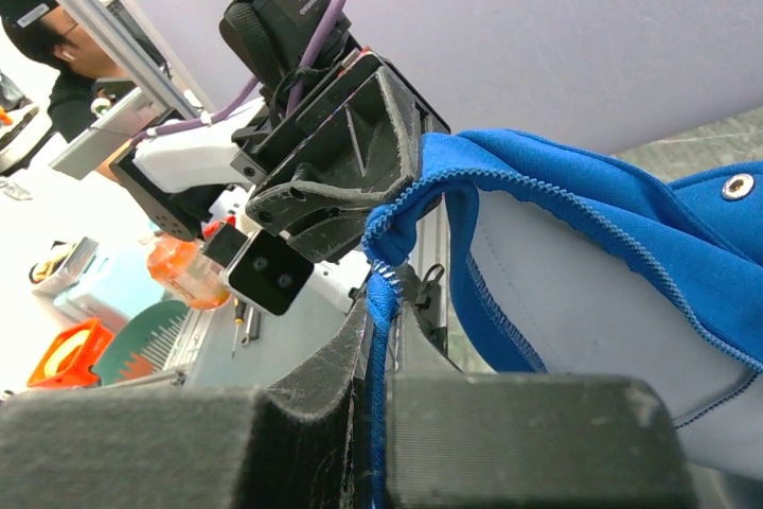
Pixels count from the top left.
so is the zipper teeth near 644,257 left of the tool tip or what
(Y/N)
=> N.
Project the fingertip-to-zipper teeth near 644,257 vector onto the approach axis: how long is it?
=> 1.9 cm.
